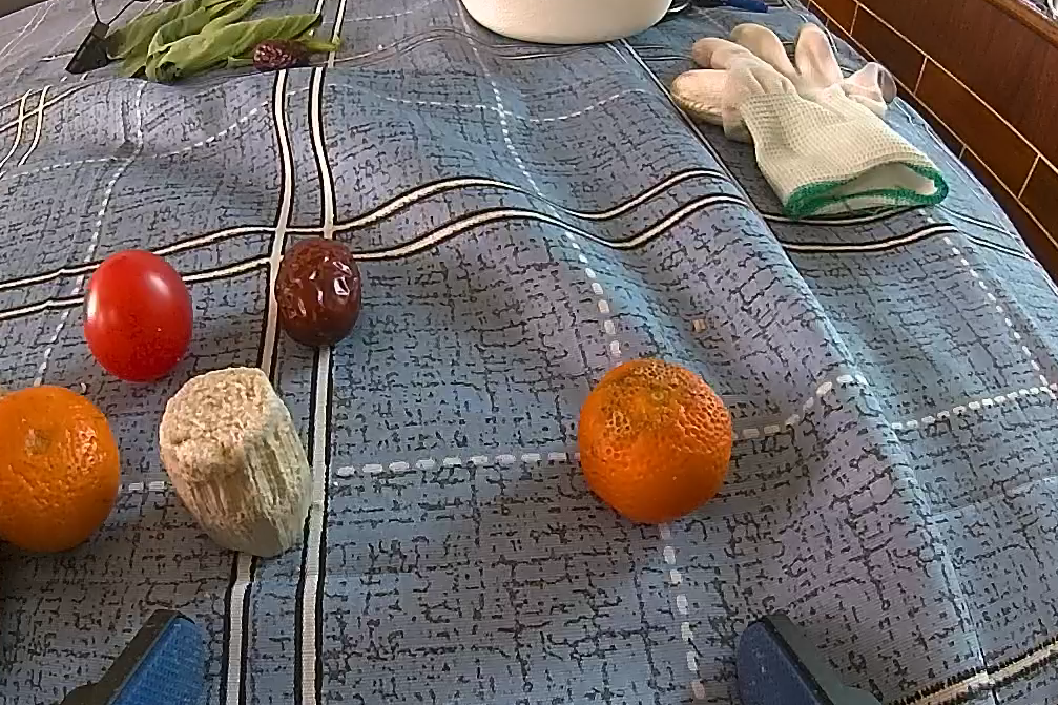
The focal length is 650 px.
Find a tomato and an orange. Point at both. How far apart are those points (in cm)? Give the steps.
Tomato: pixel (138, 314), depth ≈ 13.3 cm
Orange: pixel (655, 438), depth ≈ 11.1 cm
Difference across the image ≈ 11.3 cm
Depth difference = 13.3 - 11.1 = 2.2 cm
Straight-line distance = √(difference across the image² + depth difference²) = √(11.3² + 2.2²) = 11.5 cm
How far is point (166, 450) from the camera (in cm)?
10.5
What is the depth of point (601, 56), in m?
0.255
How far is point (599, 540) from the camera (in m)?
0.123
